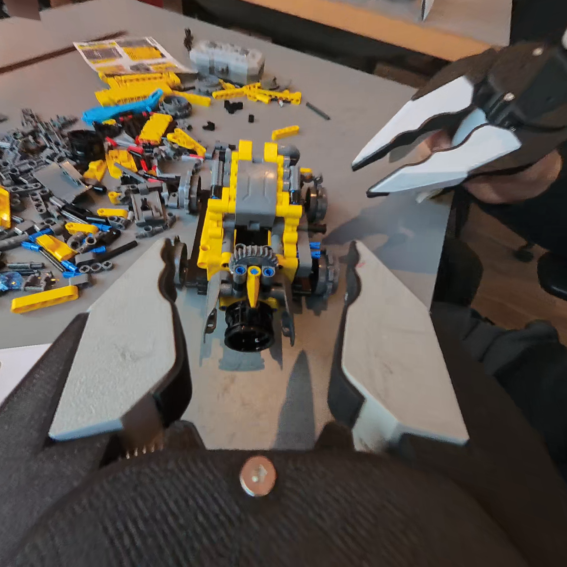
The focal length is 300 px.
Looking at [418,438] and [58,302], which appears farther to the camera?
[58,302]

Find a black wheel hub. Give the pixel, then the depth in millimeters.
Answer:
[248, 331], 166 millimeters

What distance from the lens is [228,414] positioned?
0.593ft

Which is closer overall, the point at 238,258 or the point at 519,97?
the point at 238,258

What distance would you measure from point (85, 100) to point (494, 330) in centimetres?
55.4

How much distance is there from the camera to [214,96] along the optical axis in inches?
15.26

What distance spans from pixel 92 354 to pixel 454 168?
0.23 m

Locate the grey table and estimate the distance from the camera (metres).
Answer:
(379, 219), 0.302 metres

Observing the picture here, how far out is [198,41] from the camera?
498mm

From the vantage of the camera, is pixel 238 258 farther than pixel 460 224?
No

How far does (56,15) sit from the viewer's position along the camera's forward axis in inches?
18.90

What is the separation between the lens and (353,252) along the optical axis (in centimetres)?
12.2

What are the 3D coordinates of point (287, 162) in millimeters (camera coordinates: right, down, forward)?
(2, -78, 186)

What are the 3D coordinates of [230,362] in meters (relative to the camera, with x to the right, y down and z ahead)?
(-0.036, 0.052, 0.198)

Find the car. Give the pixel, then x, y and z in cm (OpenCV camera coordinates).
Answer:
(257,197), at (-1.6, -5.0, 16.9)

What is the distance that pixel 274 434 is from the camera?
0.590 feet

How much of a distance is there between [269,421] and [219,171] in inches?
6.26

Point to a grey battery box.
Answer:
(227,61)

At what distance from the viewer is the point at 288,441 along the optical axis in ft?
0.59

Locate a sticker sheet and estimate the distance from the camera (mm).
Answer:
(125,53), 429 mm

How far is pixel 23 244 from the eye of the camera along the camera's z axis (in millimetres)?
214

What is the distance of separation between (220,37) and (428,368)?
2.202 feet
